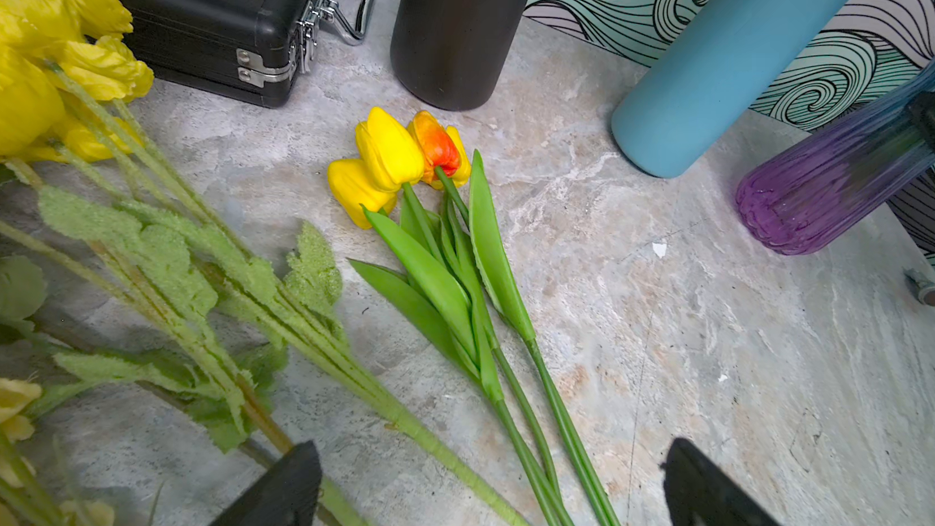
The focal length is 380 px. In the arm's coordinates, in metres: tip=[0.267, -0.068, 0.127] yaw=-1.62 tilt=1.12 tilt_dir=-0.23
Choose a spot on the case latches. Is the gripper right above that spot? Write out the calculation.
Case latches: pixel (314, 19)
Spot straight below the gripper: (402, 490)
Offset right in the picture ≈ -0.111 m
Offset up in the picture ≈ 0.278 m
Picture right, in the arm's axes = (cos(yaw), sin(yaw)) = (cos(-1.62), sin(-1.62)) = (-0.049, -0.999)
Picture up, in the arm's axes = (-sin(yaw), cos(yaw)) = (0.999, -0.049)
Move = offset right × picture right + offset up × picture up = -0.111 × (-0.049, -0.999) + 0.278 × (0.999, -0.049) = (0.283, 0.097) m
Goal = tip + move = (0.267, -0.068) + (0.283, 0.097) = (0.550, 0.029) m
Distance to move = √(0.283² + 0.097²) = 0.299 m
Lined up (within 0.02 m)? 0.299 ≥ 0.02, so no
